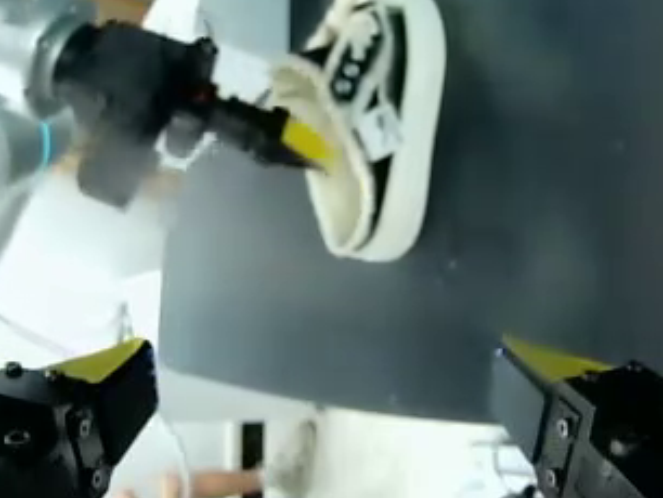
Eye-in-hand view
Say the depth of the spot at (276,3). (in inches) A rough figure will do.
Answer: Estimated at 23 in.
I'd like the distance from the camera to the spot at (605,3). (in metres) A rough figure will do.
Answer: 0.23 m from the camera.
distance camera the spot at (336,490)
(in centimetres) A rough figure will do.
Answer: I'd say 143 cm.
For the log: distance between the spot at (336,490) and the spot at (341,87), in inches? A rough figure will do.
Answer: 58 in
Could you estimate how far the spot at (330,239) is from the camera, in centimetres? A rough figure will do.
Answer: The camera is 35 cm from the spot at (330,239).
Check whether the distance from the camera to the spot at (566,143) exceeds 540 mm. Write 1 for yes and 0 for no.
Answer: 0
